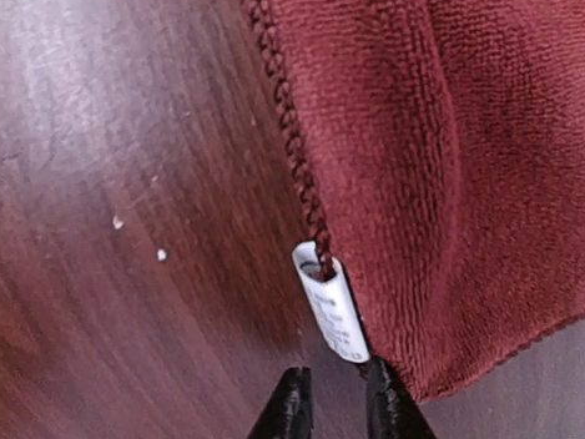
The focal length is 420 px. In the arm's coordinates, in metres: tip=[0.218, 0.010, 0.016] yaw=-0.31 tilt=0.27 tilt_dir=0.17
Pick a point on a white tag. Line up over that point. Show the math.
White tag: at (332, 306)
Going straight down, the gripper lands at: (329, 353)
Offset right in the picture ≈ 0.000 m
Offset up in the picture ≈ 0.019 m
Picture right, in the arm's axes = (cos(yaw), sin(yaw)) = (cos(-0.31), sin(-0.31)) = (0.952, -0.305)
Picture up, in the arm's axes = (-sin(yaw), cos(yaw)) = (0.305, 0.952)
Move = offset right · picture right + offset up · picture up = 0.000 · (0.952, -0.305) + 0.019 · (0.305, 0.952) = (0.006, 0.018) m
New position = tip + move = (0.218, 0.010) + (0.006, 0.018) = (0.224, 0.028) m
Length of the move = √(0.006² + 0.018²) = 0.019 m
Lined up already (within 0.02 m)? 0.019 < 0.02, so yes
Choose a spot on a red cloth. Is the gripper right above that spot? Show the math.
Red cloth: at (490, 31)
Going straight down, the gripper lands at: (329, 353)
Offset right in the picture ≈ 0.036 m
Offset up in the picture ≈ 0.080 m
Picture right, in the arm's axes = (cos(yaw), sin(yaw)) = (cos(-0.31), sin(-0.31)) = (0.952, -0.305)
Picture up, in the arm's axes = (-sin(yaw), cos(yaw)) = (0.305, 0.952)
Move = offset right · picture right + offset up · picture up = 0.036 · (0.952, -0.305) + 0.080 · (0.305, 0.952) = (0.059, 0.065) m
New position = tip + move = (0.218, 0.010) + (0.059, 0.065) = (0.277, 0.075) m
Length of the move = √(0.059² + 0.065²) = 0.088 m
Lined up (within 0.02 m)? 0.088 ≥ 0.02, so no
